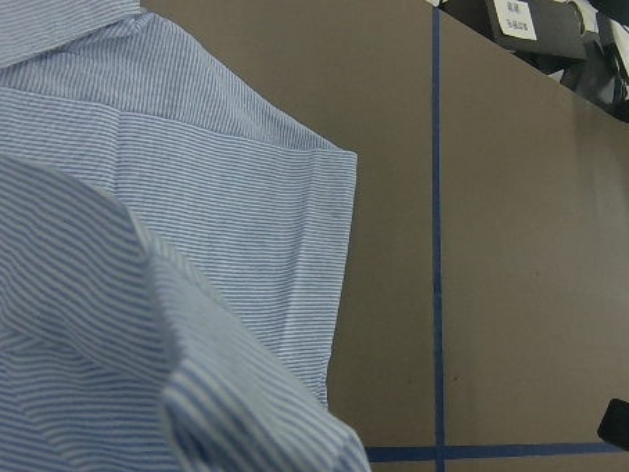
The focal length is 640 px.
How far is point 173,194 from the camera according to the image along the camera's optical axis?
0.387 m

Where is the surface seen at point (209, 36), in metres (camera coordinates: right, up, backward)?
(-0.070, 0.134, -0.432)

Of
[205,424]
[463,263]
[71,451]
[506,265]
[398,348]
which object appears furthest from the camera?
[506,265]

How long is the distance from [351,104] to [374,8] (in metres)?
0.102

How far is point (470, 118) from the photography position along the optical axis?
613 millimetres

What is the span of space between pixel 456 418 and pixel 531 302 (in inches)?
6.39

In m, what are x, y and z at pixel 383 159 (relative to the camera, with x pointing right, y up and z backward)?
(0.056, 0.062, -0.522)

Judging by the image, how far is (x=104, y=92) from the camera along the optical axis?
0.376 meters

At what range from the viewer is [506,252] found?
60.9cm

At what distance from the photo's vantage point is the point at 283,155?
0.451 m

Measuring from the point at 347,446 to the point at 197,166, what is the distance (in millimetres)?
273

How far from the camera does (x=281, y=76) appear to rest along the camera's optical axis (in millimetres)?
467

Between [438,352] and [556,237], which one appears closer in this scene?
[438,352]

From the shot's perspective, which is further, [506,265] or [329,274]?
[506,265]

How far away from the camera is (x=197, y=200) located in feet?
1.309

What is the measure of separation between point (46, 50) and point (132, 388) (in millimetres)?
215

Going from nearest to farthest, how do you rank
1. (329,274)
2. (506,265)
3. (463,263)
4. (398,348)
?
(329,274)
(398,348)
(463,263)
(506,265)

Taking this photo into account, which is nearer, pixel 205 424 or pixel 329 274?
pixel 205 424

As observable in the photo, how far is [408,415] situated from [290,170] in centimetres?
20.3

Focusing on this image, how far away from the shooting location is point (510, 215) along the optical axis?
24.69 inches

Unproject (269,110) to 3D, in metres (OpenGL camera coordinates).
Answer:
(-0.032, 0.089, -0.454)

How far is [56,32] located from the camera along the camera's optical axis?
0.353 metres

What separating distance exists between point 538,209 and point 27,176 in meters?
0.536
